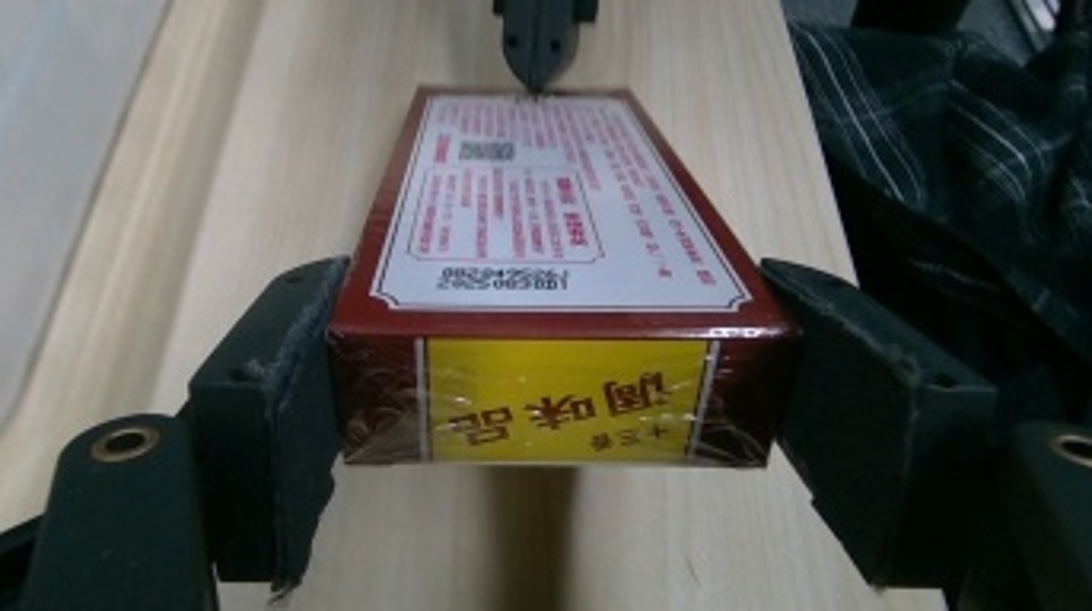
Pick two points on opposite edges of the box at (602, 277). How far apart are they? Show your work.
Physical size ≈ 5.3 cm
Edge pixels: (349, 276), (759, 279)
Size in the image = √((759 - 349)² + (279 - 276)²) = 410 px
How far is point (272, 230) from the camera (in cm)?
18.7
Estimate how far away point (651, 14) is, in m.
0.23
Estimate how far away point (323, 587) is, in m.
0.14
